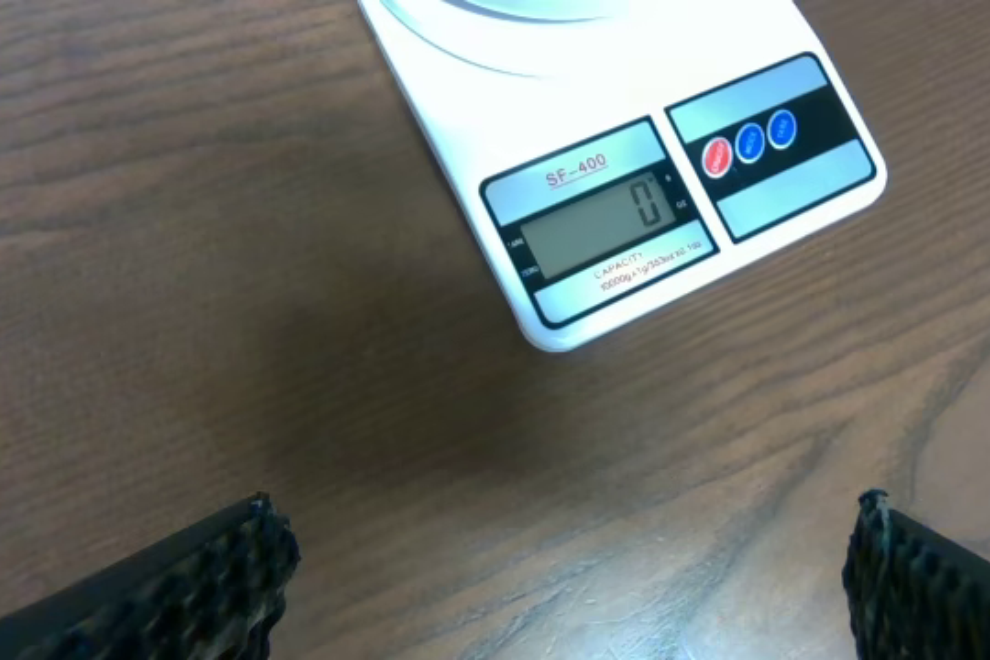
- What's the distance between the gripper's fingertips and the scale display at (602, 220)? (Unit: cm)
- 12.8 cm
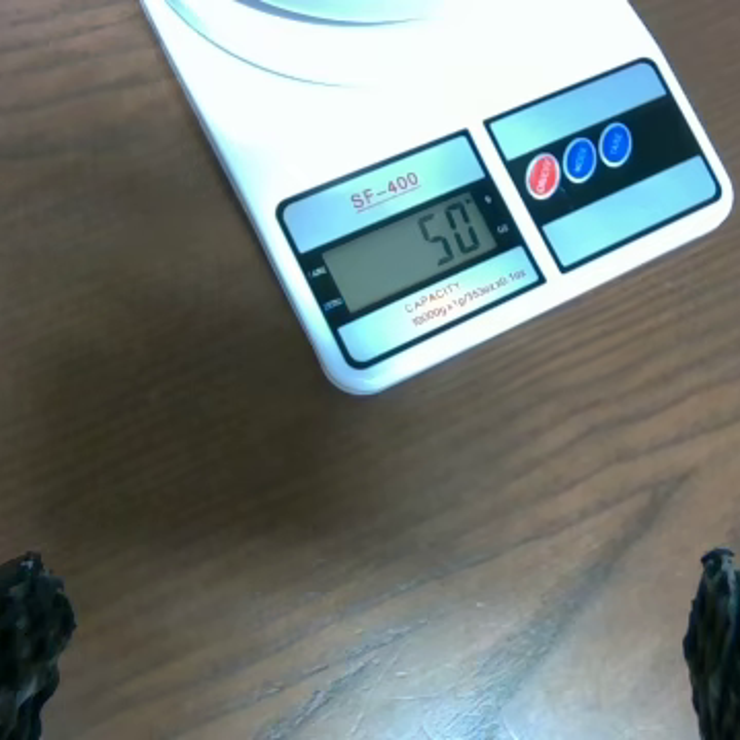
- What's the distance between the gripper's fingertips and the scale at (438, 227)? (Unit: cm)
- 13.5 cm
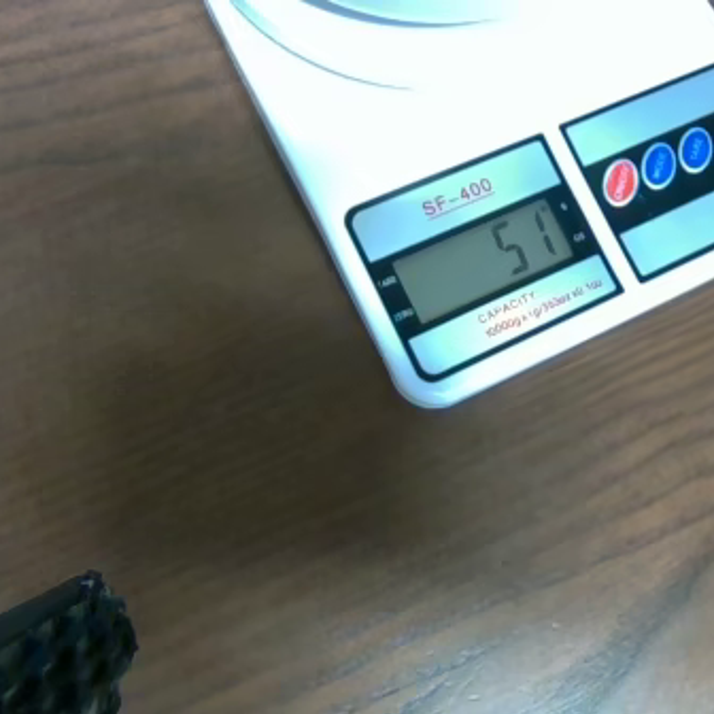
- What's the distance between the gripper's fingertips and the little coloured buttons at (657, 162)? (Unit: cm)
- 17.1 cm
